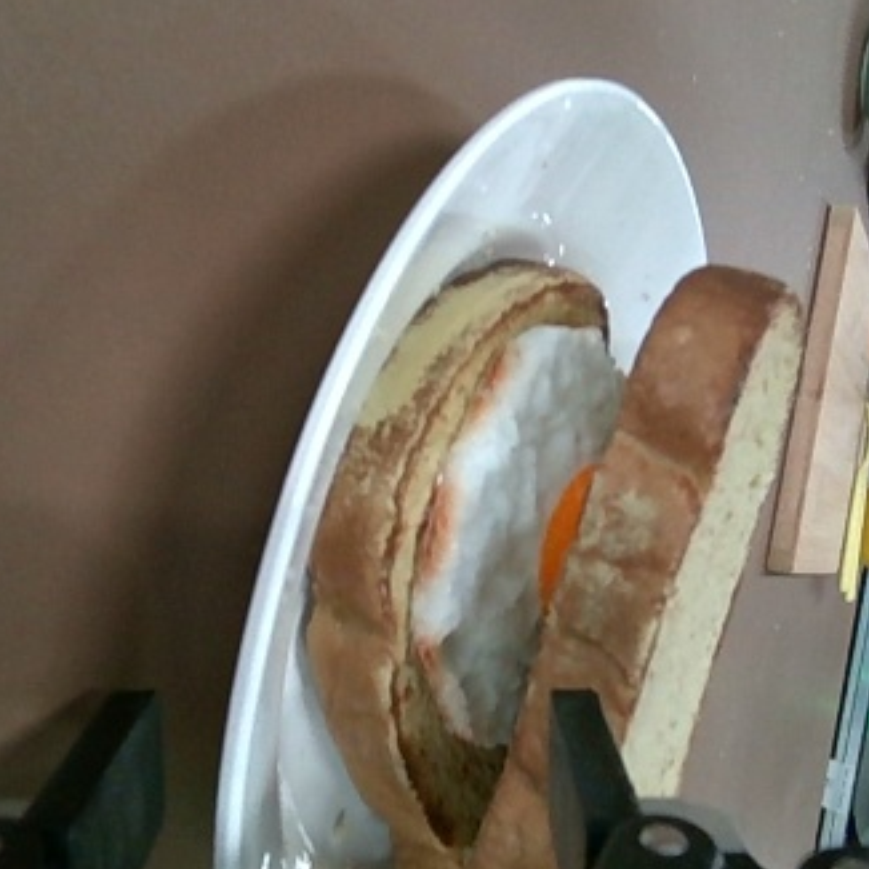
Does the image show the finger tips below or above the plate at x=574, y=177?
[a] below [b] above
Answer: a
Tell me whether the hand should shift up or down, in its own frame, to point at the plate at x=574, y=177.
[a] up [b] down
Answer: a
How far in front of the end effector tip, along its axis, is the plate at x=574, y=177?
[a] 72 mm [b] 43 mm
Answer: a
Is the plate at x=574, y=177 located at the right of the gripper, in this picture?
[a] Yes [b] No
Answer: a
